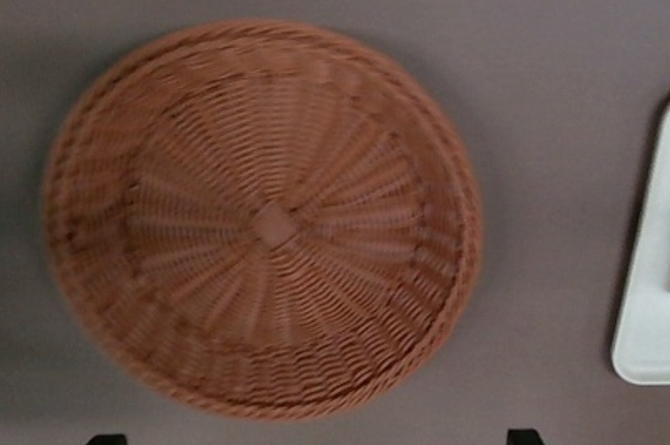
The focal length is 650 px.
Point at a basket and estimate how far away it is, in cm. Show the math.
Position in the image: (265, 201)
Endpoints: (45, 220), (479, 220)
Size in pixels = 479 - 45 = 434 px
True size ~ 28.6 cm
Distance = focal length * true size / size in pixels = 650 * 28.6 / 434 = 42.8 cm
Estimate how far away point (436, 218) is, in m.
0.472
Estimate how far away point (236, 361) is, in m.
0.508
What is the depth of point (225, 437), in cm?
56.3
